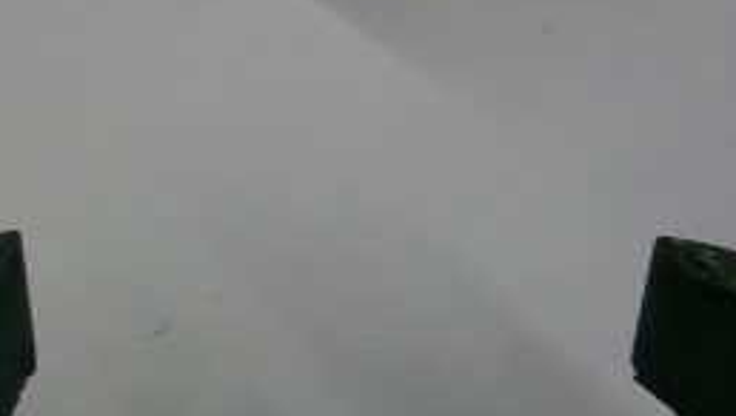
point (155, 89) camera depth (millimetres) ... 213
point (4, 129) camera depth (millimetres) ... 192
point (697, 118) camera depth (millimetres) ... 243
